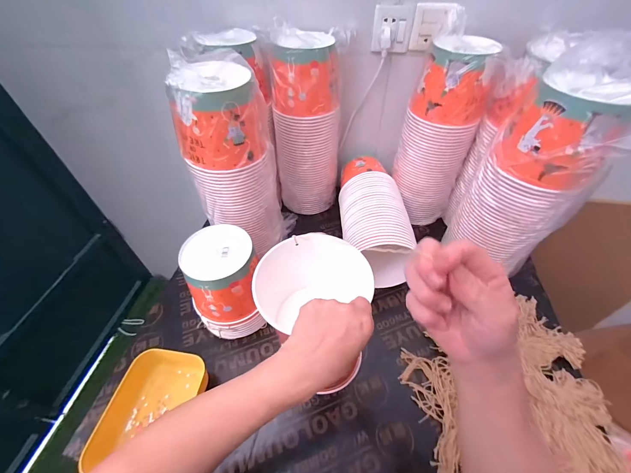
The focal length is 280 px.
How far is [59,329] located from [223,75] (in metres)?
1.341

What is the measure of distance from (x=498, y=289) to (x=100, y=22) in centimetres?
152.9

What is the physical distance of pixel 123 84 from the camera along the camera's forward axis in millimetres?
1186

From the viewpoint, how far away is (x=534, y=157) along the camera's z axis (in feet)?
1.441

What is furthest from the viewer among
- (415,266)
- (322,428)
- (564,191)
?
(322,428)

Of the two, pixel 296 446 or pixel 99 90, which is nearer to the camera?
pixel 296 446

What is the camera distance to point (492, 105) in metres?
0.572

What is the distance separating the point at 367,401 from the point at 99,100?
1461mm

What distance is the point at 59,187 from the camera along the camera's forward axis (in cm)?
114.1

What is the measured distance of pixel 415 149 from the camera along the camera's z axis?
67.7 centimetres

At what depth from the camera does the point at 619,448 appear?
32.65 inches

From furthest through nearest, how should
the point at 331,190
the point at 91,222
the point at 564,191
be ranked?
the point at 91,222
the point at 331,190
the point at 564,191

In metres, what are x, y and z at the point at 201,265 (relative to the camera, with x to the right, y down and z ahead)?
(-0.200, 0.051, 0.491)

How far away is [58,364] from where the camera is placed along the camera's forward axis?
1.176 meters

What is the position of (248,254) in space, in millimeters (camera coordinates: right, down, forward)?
(-122, 32, 506)

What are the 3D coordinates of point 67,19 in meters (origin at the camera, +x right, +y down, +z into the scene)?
(-0.887, -0.780, 0.997)

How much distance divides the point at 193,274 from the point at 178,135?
0.806 feet

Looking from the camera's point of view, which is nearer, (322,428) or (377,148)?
(322,428)

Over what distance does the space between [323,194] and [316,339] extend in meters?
0.560

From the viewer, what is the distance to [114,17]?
106.8cm

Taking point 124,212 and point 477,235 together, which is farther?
point 124,212

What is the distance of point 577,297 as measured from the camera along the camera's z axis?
4.219 feet

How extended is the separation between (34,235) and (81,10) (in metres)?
0.870
